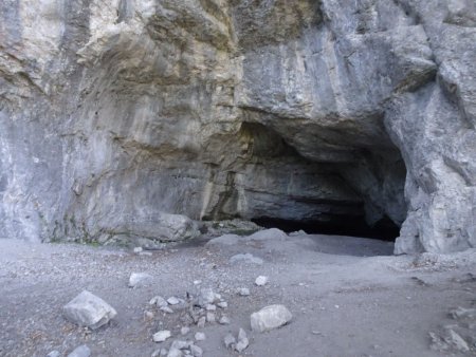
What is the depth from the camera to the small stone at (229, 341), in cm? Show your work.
Edge pixels: (229, 333), (229, 348)
Real size across the view: about 13.0 cm
Size in the image = 348 - 333 = 15 px
Focal length: about 400 px
Distance from the camera = focal length * real size / size in the image = 400 * 13.0 / 15 = 346.7 cm
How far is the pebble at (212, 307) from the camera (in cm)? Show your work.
Edge pixels: (205, 306), (218, 307)
Real size across the view: about 13.6 cm
Size in the image = sqrt((218 - 205)^2 + (307 - 306)^2) = 13 px
Distance from the camera = focal length * real size / size in the image = 400 * 13.6 / 13 = 418.5 cm
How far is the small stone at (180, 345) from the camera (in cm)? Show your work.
Edge pixels: (171, 344), (190, 345)
Real size across the view: about 15.9 cm
Size in the image = sqrt((190 - 171)^2 + (345 - 344)^2) = 19 px
Distance from the camera = focal length * real size / size in the image = 400 * 15.9 / 19 = 334.7 cm
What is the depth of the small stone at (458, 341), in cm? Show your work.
Edge pixels: (447, 329), (467, 350)
Real size across the view: about 23.3 cm
Size in the image = sqrt((467 - 447)^2 + (350 - 329)^2) = 29 px
Distance from the camera = focal length * real size / size in the image = 400 * 23.3 / 29 = 321.4 cm
